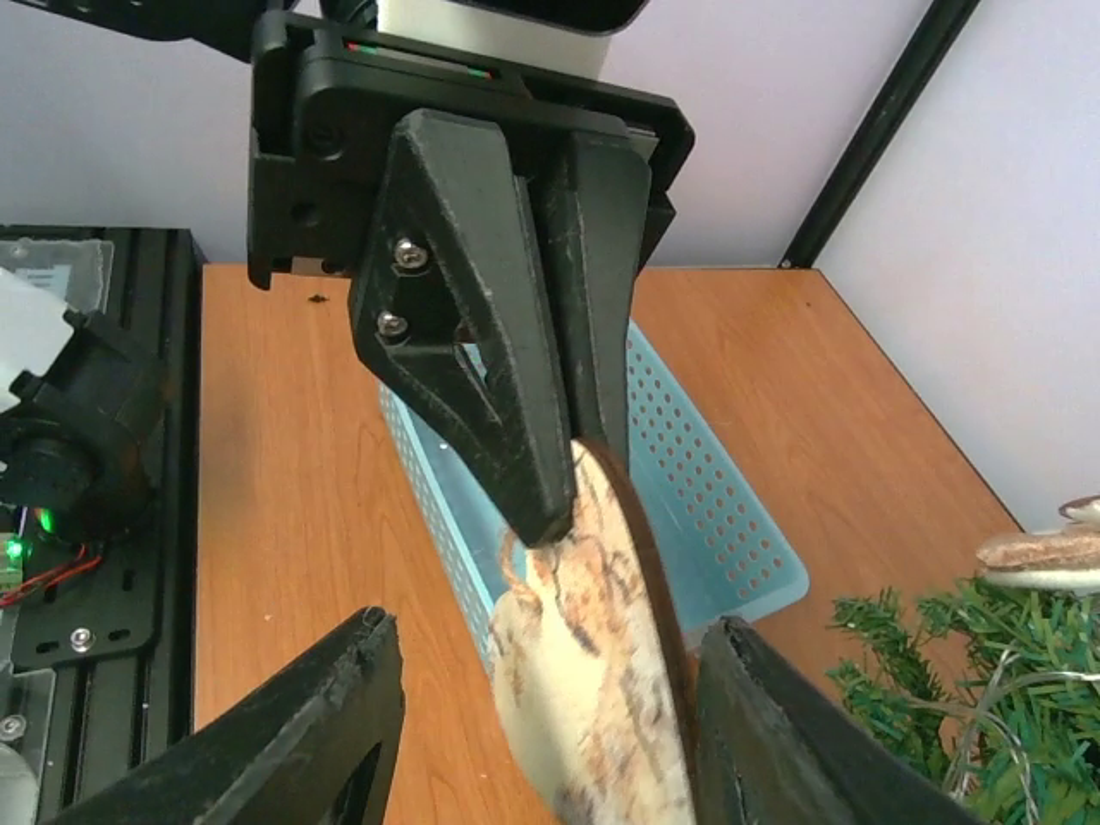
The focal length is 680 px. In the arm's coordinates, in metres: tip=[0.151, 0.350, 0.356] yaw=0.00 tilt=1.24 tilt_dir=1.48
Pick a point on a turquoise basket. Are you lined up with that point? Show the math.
Turquoise basket: pixel (727, 557)
Where the gripper would land if it went straight down: (501, 735)
Offset right in the image: about 0.206 m
Offset up in the image: about 0.214 m
Image right, in the arm's axes = (cos(yaw), sin(yaw)) = (cos(0.00), sin(0.00)) = (1.000, 0.000)
Image up, in the arm's axes = (-sin(yaw), cos(yaw)) = (0.000, 1.000)
Move = offset right * image right + offset up * image up = 0.206 * (1.000, 0.000) + 0.214 * (0.000, 1.000) = (0.206, 0.214) m
Target = tip + move = (0.151, 0.350) + (0.206, 0.214) = (0.357, 0.564) m
Distance to move = sqrt(0.206^2 + 0.214^2) = 0.297 m
Lined up (within 0.02 m)? 0.297 >= 0.02, so no
